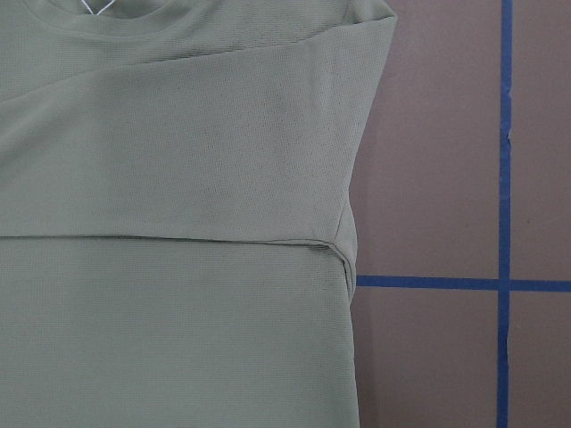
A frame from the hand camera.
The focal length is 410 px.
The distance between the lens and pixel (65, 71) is 0.384 metres.
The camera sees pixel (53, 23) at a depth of 0.386 metres.
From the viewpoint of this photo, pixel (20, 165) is 0.376 metres away.
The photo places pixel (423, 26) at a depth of 0.383 metres.
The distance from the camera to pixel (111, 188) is 0.375 metres.
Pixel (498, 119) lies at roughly 0.377 metres from the camera.
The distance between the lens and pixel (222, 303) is 0.368 metres.
